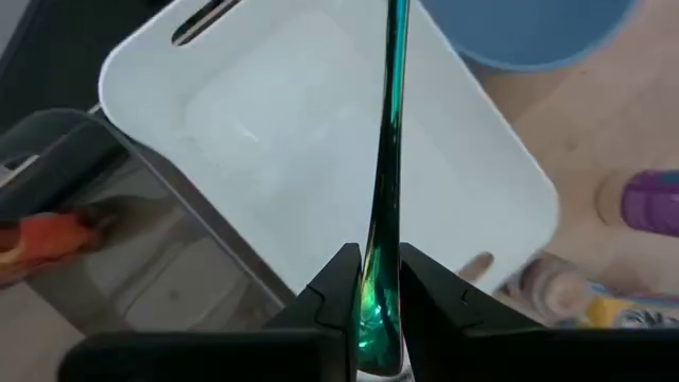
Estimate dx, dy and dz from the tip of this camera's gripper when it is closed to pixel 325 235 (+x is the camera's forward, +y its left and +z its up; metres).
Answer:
(0.124, 0.022, -0.008)

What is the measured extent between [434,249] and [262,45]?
17.9 centimetres

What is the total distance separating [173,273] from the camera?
22.6 cm

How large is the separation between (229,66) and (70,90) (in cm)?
10.4

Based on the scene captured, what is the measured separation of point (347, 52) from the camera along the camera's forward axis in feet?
0.739

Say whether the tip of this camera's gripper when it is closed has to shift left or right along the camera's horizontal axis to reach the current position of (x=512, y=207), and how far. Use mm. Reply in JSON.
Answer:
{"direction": "right", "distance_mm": 87}

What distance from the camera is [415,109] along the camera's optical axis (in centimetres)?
22.4

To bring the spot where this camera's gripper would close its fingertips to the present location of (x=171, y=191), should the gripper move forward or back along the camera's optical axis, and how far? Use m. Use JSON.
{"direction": "forward", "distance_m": 0.046}

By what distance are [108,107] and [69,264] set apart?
0.136m

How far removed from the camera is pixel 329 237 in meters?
0.234

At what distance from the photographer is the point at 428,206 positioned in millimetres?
242

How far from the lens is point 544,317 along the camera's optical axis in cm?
21.3

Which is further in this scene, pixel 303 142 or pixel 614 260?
pixel 614 260

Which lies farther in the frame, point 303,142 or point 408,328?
point 303,142

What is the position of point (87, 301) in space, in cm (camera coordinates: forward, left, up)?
(22.0, 16.5, -6.9)

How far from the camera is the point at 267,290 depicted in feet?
0.557

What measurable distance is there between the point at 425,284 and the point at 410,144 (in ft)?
0.563

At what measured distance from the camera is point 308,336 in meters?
0.035

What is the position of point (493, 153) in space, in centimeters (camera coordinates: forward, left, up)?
(18.6, -8.2, 2.2)

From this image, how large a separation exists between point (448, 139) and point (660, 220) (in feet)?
0.485

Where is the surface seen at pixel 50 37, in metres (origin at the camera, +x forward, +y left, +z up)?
(0.212, 0.182, 0.098)

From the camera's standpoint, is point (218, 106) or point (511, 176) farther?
point (218, 106)

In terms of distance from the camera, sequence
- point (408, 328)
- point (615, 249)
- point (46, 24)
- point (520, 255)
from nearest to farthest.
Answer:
point (408, 328) → point (520, 255) → point (46, 24) → point (615, 249)

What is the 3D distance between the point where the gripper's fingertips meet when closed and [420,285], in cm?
3.4

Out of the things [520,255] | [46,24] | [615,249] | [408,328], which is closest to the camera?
[408,328]

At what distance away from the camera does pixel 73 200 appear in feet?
0.697

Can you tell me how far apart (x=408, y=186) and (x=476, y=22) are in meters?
0.116
